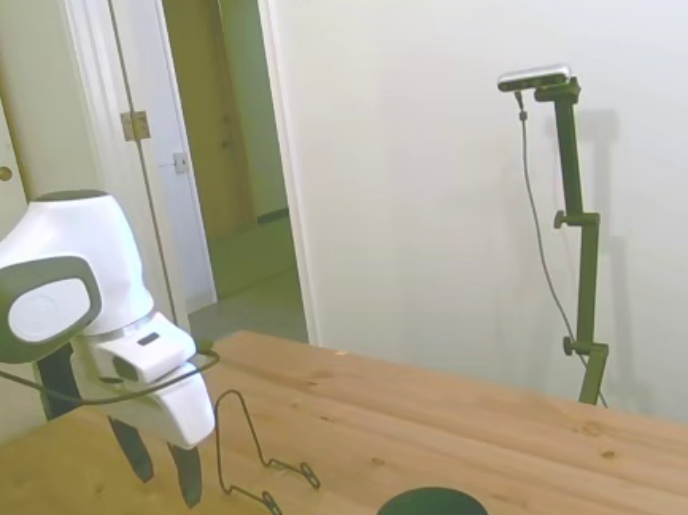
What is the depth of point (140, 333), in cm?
61.4
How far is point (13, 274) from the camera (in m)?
0.514
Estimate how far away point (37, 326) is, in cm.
52.2
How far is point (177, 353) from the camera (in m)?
0.599
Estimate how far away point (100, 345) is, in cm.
60.2
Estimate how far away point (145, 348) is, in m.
0.597
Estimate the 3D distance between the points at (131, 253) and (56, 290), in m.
0.088
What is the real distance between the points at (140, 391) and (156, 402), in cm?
2.4
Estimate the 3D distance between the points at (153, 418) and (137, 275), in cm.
14.6
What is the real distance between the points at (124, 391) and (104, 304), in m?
0.130
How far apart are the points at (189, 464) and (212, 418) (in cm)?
7.7
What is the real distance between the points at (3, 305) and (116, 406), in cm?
21.0
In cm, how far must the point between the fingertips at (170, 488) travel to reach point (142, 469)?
4.4
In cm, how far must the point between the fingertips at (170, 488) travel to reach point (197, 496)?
4.8
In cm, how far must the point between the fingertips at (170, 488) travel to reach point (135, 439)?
6.8
